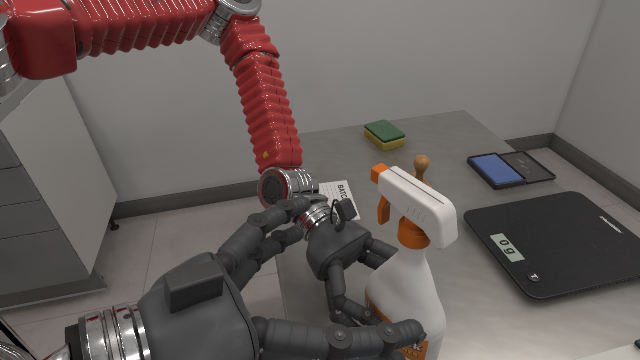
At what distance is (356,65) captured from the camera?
71.81 inches

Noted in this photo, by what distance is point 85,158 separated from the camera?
1635 mm

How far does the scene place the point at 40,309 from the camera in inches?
61.45

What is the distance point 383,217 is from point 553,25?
6.894 ft

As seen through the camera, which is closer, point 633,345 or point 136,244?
point 633,345

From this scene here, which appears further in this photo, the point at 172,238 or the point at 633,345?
the point at 172,238

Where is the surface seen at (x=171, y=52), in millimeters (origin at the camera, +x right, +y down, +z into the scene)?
(-639, -549, 1603)

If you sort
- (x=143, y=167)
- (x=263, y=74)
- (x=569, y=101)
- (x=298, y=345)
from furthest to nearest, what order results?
(x=569, y=101)
(x=143, y=167)
(x=263, y=74)
(x=298, y=345)

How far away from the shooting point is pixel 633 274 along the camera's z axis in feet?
1.831

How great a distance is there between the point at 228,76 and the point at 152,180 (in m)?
0.692

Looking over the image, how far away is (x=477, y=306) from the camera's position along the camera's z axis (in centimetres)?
54.5

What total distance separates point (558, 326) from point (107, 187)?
1896 millimetres

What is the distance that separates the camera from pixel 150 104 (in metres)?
1.709

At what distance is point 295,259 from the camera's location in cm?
63.1

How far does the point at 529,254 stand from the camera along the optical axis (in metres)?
0.597

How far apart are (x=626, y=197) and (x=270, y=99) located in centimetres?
218.4

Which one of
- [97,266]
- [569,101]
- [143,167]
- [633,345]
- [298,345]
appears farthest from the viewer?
[569,101]

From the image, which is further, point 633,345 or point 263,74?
point 263,74

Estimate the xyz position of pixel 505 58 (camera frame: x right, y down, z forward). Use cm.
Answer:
(99.1, -64.9, 198.9)

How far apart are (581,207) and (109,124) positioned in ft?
5.938

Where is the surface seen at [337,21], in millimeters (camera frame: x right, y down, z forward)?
(79, -717, 1684)

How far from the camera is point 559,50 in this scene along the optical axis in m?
2.036

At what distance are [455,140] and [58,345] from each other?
160.5 cm
